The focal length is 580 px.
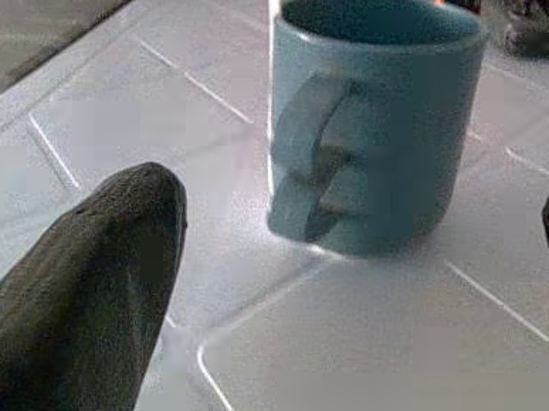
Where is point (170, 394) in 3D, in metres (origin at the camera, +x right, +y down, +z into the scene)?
(-0.030, 0.056, 0.179)

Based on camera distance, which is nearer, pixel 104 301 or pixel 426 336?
pixel 104 301

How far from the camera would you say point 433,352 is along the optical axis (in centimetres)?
19.2

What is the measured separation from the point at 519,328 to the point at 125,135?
0.725 feet

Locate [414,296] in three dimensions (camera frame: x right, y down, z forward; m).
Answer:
(0.053, 0.034, 0.214)

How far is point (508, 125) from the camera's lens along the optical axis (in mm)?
342

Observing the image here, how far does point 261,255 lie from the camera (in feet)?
0.763

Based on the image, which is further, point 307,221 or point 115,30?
point 115,30

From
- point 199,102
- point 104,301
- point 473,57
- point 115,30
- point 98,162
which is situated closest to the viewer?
point 104,301

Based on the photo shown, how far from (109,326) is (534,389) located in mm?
155

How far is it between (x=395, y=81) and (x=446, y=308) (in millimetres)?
88

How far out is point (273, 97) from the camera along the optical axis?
20.4cm

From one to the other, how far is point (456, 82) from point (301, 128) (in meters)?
0.054

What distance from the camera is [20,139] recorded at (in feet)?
1.026

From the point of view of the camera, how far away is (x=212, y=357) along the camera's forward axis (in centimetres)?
19.0

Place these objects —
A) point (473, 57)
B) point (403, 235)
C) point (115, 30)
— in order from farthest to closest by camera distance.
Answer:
1. point (115, 30)
2. point (403, 235)
3. point (473, 57)

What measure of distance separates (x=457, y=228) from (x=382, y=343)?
7.8 cm

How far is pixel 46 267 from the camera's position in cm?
6.9

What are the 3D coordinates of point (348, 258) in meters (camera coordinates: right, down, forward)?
(0.030, 0.021, 0.231)

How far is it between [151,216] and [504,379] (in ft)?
0.478

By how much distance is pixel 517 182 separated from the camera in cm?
28.6

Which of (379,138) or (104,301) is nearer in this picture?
(104,301)

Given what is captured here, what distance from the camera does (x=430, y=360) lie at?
19.0 centimetres
